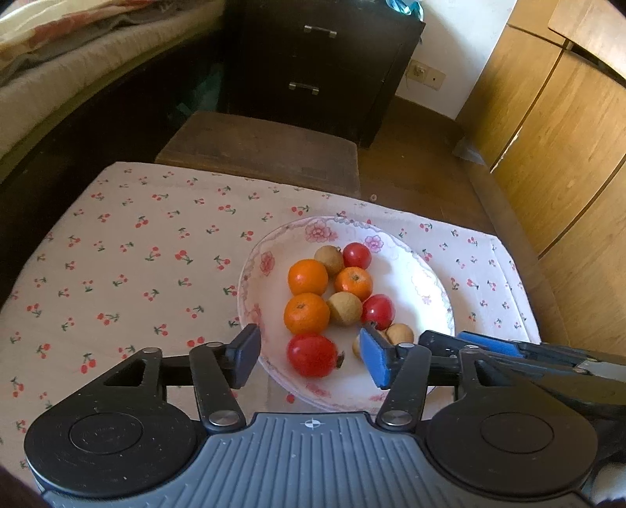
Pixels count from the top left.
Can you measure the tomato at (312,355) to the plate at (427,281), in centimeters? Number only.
14.0
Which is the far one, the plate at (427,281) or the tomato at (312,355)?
plate
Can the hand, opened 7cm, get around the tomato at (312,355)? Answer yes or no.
yes
